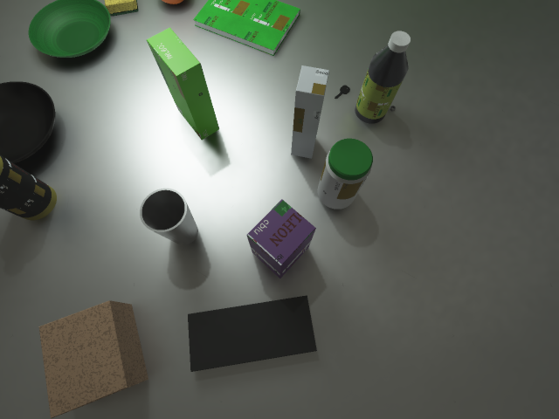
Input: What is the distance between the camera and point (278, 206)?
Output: 47.0 centimeters
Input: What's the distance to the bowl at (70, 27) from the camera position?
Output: 73.4 centimeters
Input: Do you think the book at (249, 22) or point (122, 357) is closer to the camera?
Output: point (122, 357)
